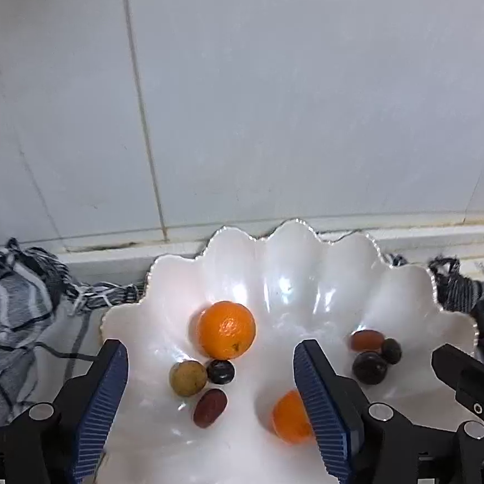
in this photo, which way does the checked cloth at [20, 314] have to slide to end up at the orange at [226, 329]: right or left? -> right
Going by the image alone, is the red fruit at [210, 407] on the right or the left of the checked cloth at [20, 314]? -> right
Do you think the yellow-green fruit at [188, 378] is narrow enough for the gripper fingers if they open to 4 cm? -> yes
